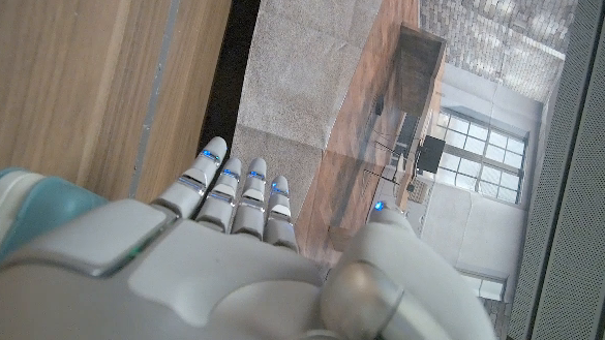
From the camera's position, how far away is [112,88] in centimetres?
17.5

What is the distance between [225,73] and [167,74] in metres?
0.233

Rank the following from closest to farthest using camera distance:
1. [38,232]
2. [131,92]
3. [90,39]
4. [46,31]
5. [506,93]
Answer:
[38,232] < [46,31] < [90,39] < [131,92] < [506,93]

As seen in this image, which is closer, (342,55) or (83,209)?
(83,209)

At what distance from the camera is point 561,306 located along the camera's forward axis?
1014 millimetres

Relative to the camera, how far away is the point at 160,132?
0.282 meters

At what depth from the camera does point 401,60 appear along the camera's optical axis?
1.777ft

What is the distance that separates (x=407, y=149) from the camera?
55.0cm

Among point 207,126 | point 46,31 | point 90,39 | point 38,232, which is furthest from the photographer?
point 207,126

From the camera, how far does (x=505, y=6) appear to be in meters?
0.602

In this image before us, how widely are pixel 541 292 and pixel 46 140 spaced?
1.643 metres

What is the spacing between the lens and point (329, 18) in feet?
1.645

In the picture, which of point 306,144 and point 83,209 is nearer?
point 83,209

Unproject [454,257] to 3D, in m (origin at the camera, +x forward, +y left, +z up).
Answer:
(0.586, -0.377, -0.204)

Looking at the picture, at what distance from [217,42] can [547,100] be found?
32.48 inches

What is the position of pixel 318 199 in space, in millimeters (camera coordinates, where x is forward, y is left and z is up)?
(502, -33, -61)

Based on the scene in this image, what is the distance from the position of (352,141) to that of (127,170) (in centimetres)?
41.5

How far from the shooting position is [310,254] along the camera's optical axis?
50.2 centimetres

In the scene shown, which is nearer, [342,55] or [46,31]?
[46,31]

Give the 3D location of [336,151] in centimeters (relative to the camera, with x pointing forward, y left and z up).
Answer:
(51.0, -7.3, 3.7)

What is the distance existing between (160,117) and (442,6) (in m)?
0.641

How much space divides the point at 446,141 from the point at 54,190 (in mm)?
662

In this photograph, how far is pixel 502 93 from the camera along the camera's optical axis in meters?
0.606
